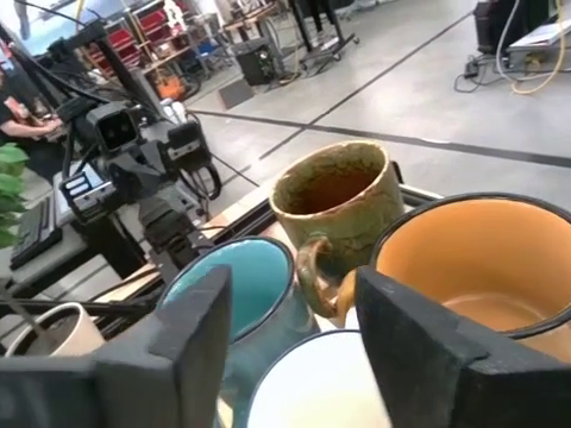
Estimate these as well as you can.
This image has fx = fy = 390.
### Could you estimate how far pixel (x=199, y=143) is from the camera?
Approximately 51.1 centimeters

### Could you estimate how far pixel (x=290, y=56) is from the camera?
Approximately 470.8 centimeters

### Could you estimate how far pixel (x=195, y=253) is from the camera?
Approximately 73.1 centimeters

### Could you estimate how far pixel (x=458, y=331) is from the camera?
Approximately 6.9 centimeters

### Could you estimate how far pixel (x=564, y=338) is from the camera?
Approximately 18.5 centimeters

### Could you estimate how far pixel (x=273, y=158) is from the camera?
Approximately 303.1 centimeters

